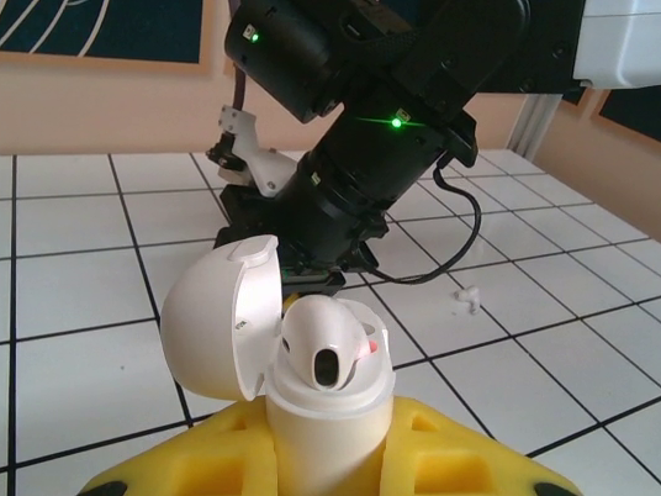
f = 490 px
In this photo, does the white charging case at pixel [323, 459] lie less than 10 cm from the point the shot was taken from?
yes
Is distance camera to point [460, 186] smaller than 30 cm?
no
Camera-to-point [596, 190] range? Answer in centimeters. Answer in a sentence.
From the viewpoint of this photo, point [596, 190] is 84.1 cm away.
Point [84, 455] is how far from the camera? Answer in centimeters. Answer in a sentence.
The range from the camera to point [84, 455] is 27.8 cm.
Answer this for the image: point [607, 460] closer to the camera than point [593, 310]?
yes
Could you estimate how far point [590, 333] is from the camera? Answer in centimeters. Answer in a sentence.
From the viewpoint of this photo, point [590, 333] is 48.7 cm away.
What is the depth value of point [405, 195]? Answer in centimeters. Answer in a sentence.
The image puts point [405, 195] at a depth of 66.1 cm.
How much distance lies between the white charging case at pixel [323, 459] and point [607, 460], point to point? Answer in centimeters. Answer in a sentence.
Taking depth into account, the white charging case at pixel [323, 459] and point [607, 460] are 37.3 cm apart.
